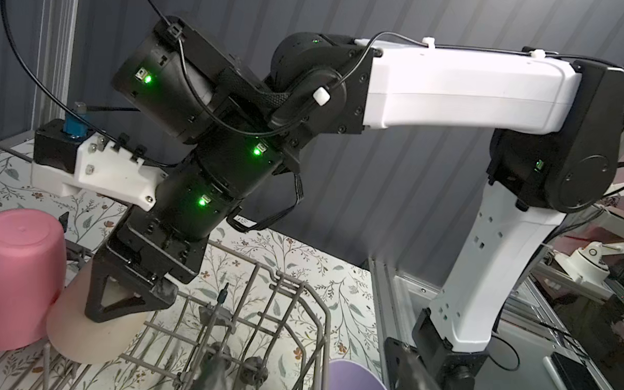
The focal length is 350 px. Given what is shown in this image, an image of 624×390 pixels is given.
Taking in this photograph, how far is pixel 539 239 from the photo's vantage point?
373 millimetres

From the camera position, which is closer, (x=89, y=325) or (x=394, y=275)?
(x=89, y=325)

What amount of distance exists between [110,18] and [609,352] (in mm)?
3235

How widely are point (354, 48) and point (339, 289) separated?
50.5cm

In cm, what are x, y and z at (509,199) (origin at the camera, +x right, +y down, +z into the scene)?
(20.4, 0.3, 36.1)

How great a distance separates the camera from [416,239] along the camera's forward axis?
2.522 feet

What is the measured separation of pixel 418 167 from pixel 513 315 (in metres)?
0.451

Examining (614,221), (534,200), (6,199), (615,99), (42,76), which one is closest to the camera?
(615,99)

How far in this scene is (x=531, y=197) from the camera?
0.337m

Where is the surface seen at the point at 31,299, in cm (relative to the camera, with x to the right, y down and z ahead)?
(-24.7, 8.5, 31.1)

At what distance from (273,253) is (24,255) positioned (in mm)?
417

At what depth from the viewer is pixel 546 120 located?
302mm

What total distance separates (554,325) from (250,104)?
1008mm

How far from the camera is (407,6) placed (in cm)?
58.0

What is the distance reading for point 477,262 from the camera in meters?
0.401

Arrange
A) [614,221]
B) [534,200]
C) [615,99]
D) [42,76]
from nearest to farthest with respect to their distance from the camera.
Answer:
[615,99] < [534,200] < [42,76] < [614,221]

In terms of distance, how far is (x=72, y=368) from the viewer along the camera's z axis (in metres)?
0.376

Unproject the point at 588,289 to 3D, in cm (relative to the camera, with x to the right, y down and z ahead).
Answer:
(90.6, 28.6, 116.1)

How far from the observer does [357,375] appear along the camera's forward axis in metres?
0.376

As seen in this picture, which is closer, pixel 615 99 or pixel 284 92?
pixel 284 92

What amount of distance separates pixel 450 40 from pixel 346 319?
489 millimetres

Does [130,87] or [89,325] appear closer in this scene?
[130,87]

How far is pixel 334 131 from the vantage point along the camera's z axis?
259 millimetres
